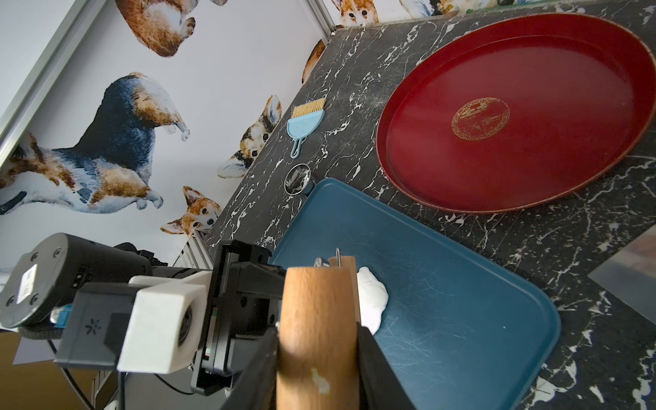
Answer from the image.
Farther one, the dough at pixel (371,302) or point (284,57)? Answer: point (284,57)
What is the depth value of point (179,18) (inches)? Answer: 21.1 in
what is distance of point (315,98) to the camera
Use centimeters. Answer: 64.3 cm
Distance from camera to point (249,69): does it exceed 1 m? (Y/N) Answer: N
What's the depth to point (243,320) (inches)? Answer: 6.7 in
